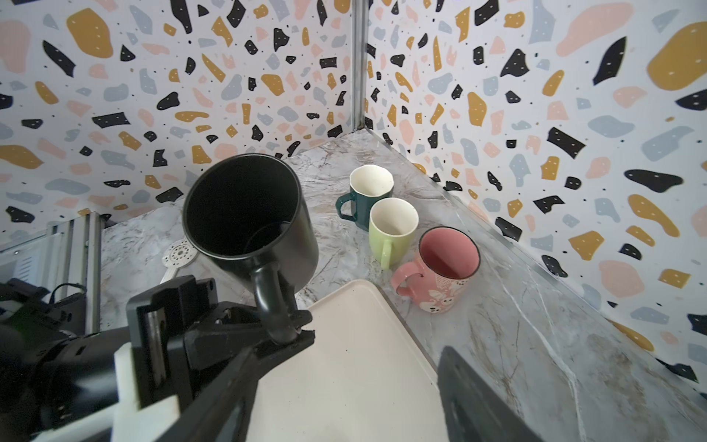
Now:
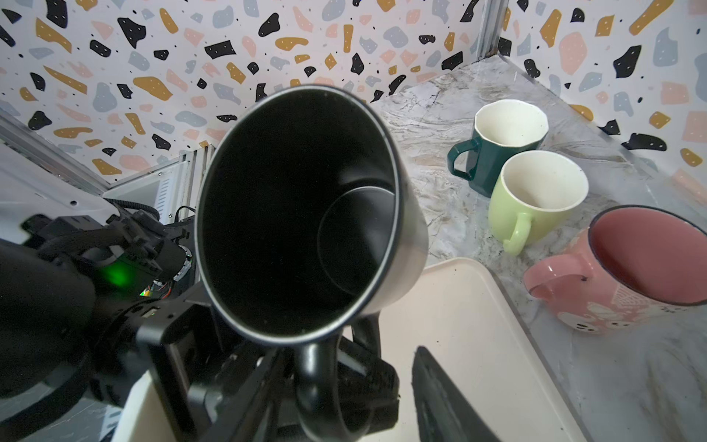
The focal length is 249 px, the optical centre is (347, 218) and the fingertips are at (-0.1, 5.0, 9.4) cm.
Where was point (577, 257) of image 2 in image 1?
[415, 262]
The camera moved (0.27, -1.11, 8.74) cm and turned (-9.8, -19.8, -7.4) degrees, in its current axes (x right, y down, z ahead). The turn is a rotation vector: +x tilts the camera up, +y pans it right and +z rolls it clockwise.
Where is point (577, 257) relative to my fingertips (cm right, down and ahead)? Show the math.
In image 1: (415, 262)
Lens distortion: small
With the camera's turn undone = (415, 262) rotated by (9.8, 19.8, 7.4) degrees = (514, 238)
Shift in x = 514 − 577 = -63 px
Pixels from centre = 514 − 347 = 167 px
Depth = (focal length × move right − pixels from centre × move ahead) / shift = (249 × 0.27 − 167 × 8.74) / (-63) = (67.23 − 1459.58) / (-63) = -1392.35 / (-63) = 22.1 cm
Right of the camera ≈ 20.5 cm
Down from the camera ≈ 3.3 cm
Offset = (right, down, depth) − fingertips = (20.5, 3.3, 22.1) − (-0.1, 5.0, 9.4) = (20.6, -1.7, 12.7) cm
Between the fingers? no
